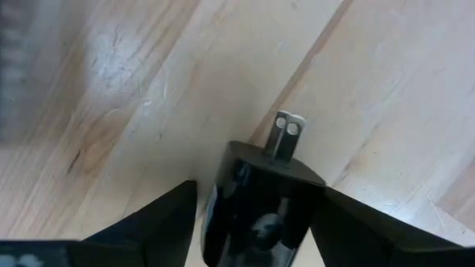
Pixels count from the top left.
* **measured fingertip distance to the glossy black plug adapter at (259, 210):** 3 cm.
